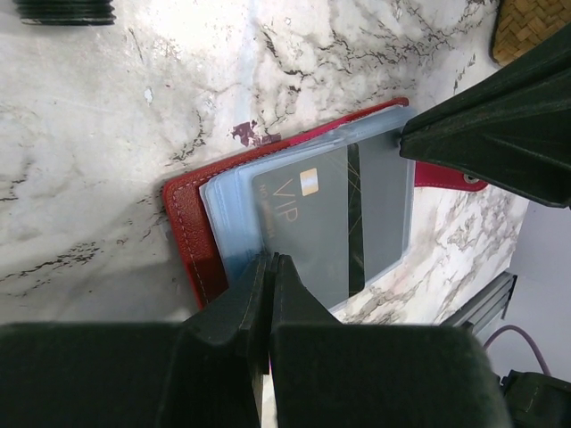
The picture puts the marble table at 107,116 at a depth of 4.0 inches.
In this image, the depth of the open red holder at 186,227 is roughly 5.0 inches.
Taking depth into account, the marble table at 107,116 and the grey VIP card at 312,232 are 3.8 inches apart.
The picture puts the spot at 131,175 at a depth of 4.4 inches.
